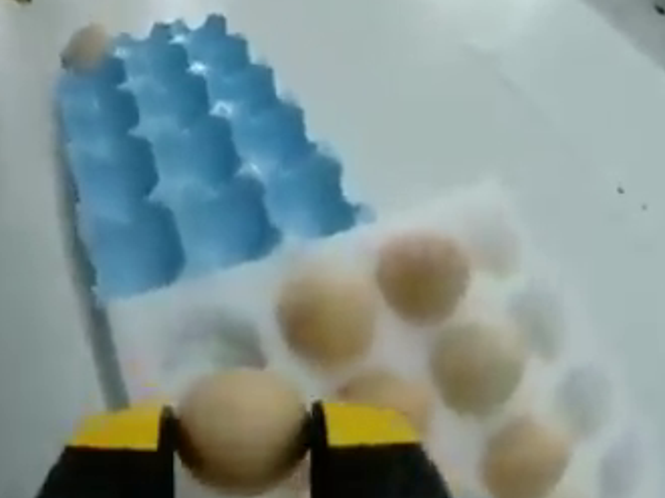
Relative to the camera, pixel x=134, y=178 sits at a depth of 16.7 centimeters.
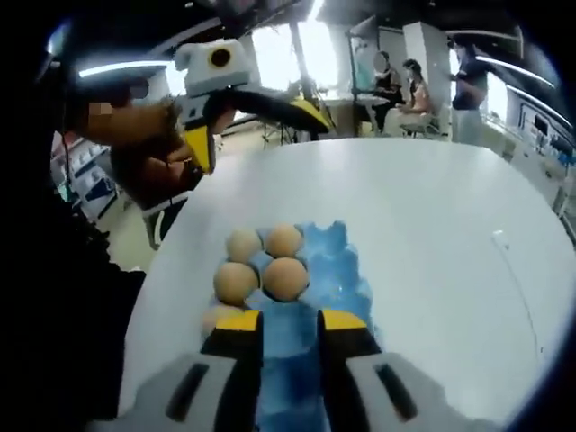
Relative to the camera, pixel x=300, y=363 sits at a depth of 10.9 centimeters.
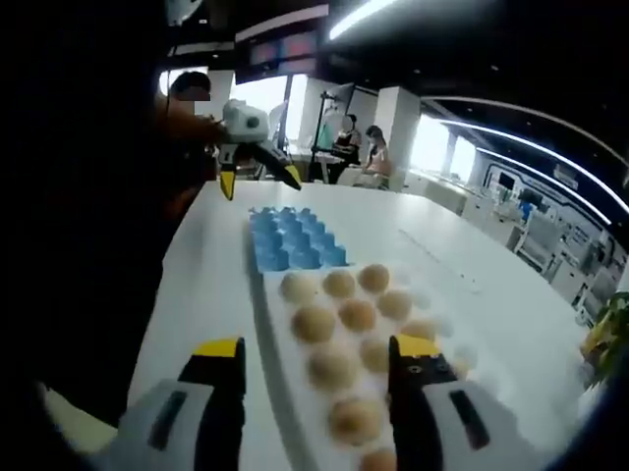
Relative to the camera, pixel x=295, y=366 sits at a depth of 15.0 centimeters.
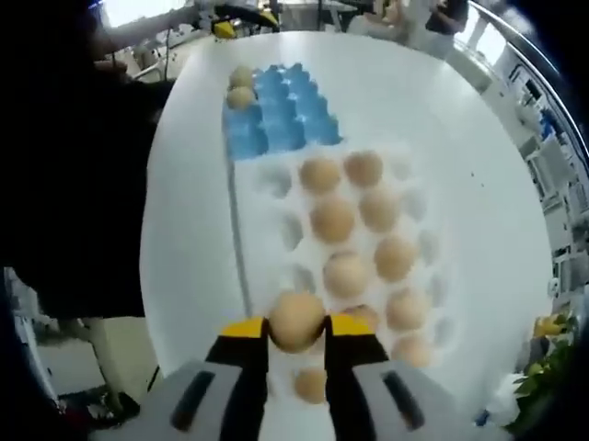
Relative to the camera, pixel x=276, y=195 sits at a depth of 19.4 centimeters.
